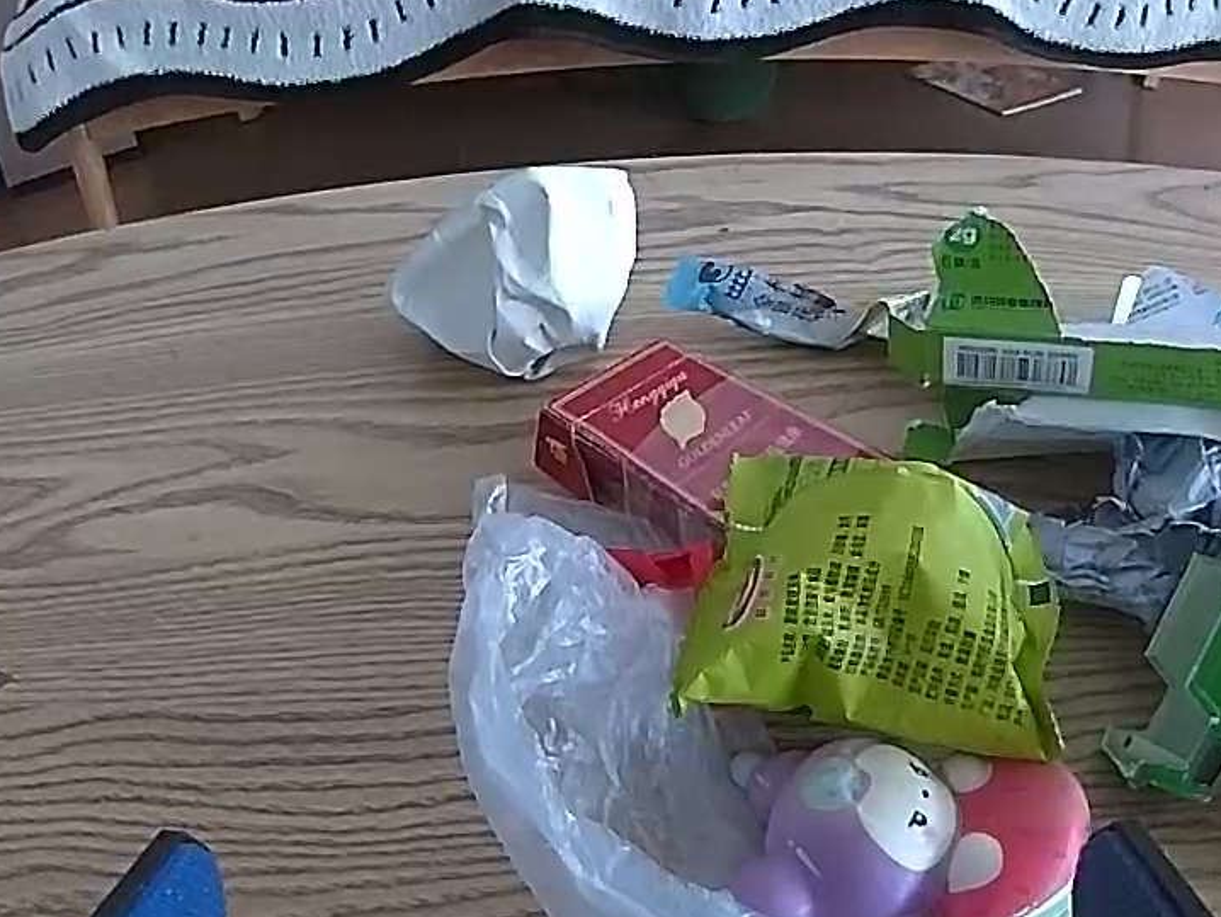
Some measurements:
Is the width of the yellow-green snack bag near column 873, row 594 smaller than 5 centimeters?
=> No.
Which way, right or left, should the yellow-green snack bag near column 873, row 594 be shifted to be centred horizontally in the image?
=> Left.
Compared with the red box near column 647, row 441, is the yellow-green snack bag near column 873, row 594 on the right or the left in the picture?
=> Right.
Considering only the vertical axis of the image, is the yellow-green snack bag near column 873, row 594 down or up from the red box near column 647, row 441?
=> Down.
